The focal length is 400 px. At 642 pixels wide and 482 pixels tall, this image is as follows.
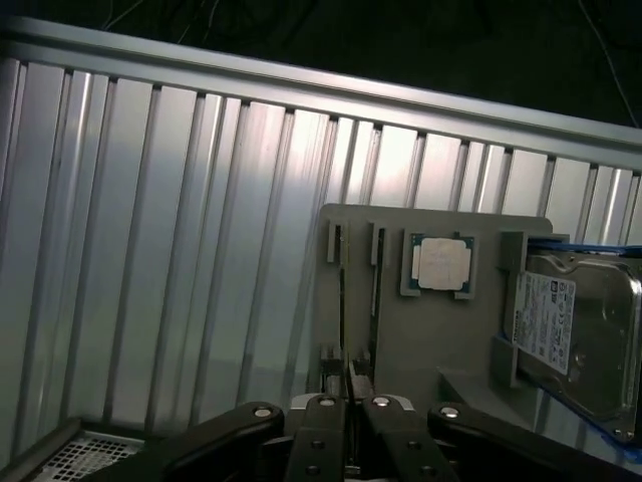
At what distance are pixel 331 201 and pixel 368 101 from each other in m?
0.10

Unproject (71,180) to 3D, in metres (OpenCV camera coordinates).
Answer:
(-0.224, -0.059, 0.352)

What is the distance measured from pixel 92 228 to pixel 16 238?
0.229 ft

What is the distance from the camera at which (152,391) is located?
1.182ft

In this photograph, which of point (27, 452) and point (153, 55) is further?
point (153, 55)

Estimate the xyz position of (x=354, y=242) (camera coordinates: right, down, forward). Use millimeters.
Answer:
(30, -3, 345)

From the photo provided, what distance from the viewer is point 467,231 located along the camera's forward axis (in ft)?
1.13

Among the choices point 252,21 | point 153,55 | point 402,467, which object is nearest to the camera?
point 402,467

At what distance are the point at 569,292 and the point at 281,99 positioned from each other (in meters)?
0.27

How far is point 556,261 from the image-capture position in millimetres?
280

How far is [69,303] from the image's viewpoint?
357 millimetres

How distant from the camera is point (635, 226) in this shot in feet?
1.18

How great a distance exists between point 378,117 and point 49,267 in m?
0.33

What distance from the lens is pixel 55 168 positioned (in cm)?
35.3

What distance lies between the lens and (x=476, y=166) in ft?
1.16

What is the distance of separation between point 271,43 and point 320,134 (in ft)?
2.94

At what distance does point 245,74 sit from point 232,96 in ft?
0.07

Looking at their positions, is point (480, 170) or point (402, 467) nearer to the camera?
point (402, 467)

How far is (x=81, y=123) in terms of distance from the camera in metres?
0.35

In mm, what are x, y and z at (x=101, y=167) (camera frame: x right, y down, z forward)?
(-196, -71, 353)

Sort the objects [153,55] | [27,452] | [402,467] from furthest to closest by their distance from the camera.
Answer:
[153,55], [27,452], [402,467]

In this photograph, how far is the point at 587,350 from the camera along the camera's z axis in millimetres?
238

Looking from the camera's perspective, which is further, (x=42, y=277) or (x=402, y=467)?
(x=42, y=277)
